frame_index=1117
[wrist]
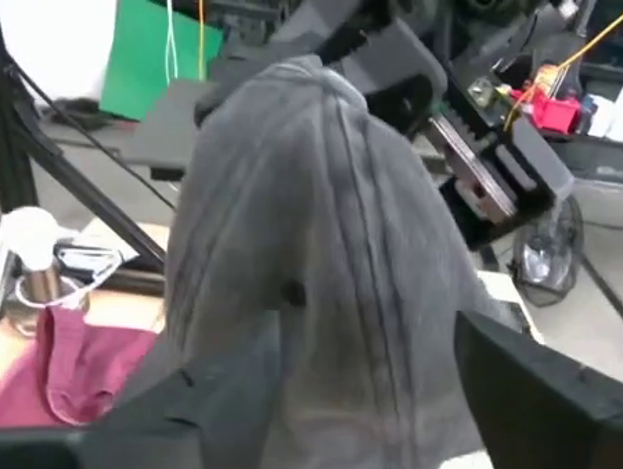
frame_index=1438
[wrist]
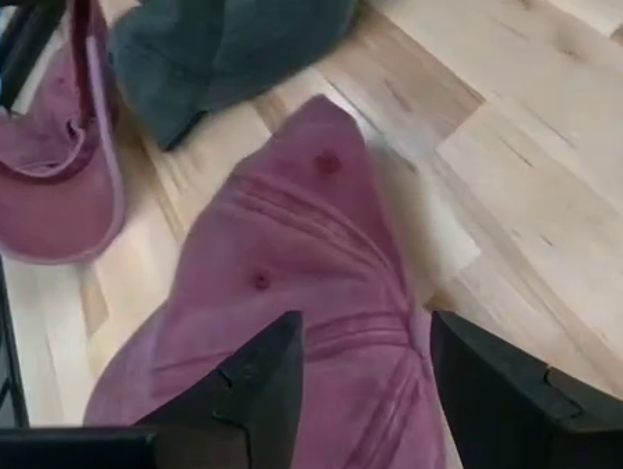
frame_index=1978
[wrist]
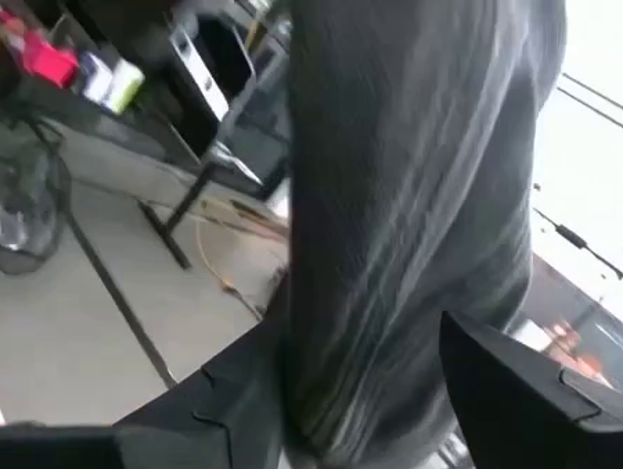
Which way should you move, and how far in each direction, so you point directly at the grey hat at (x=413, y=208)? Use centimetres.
0.6 centimetres right; 3.2 centimetres up.
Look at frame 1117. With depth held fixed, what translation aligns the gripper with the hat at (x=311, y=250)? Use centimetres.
1.6 centimetres left; 1.6 centimetres up.
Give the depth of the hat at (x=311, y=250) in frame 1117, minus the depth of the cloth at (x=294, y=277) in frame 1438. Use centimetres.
-5.3 centimetres.
